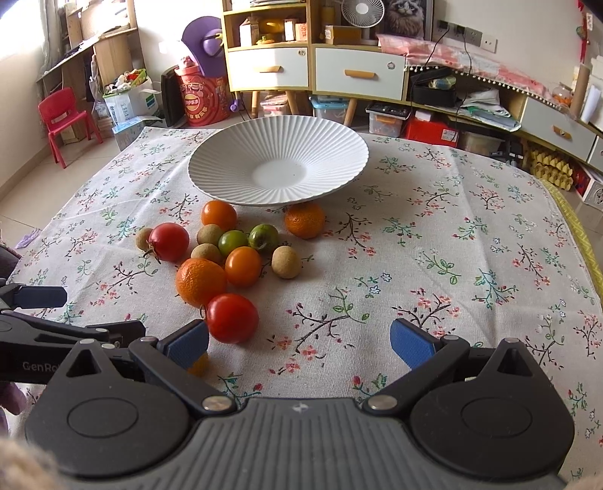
Depth comparison between the green fruit at (x=264, y=235) and the red tomato at (x=231, y=317): which is farther?
Options: the green fruit | the red tomato
Answer: the green fruit
width of the green fruit at (x=264, y=235)?
Options: 2.6 centimeters | 1.2 centimeters
Answer: 2.6 centimeters
Does the floral cloth at (x=444, y=239) or the white ribbed plate sit farther from the camera?
Options: the white ribbed plate | the floral cloth
Answer: the white ribbed plate
